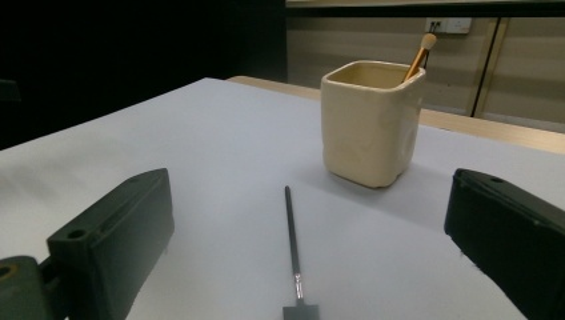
Please tell me the depth of the brush at pixel [293, 248] as seen from the camera. [centimetres]
=> About 24.5 centimetres
From pixel [216, 82], how far is the brush at pixel [293, 248]? [centimetres]
=> About 52.6 centimetres
What distance is pixel [161, 278] from the camera at? [centimetres]
=> About 23.6 centimetres
Tell me the distance between the camera and pixel [421, 216]. [centimetres]
=> About 26.3 centimetres
Pixel [364, 256] closer than 33 centimetres to the lens? Return a boolean.
=> True
Length of the straight line joining pixel [161, 278] and pixel [421, 216]? [centimetres]
=> About 23.2 centimetres
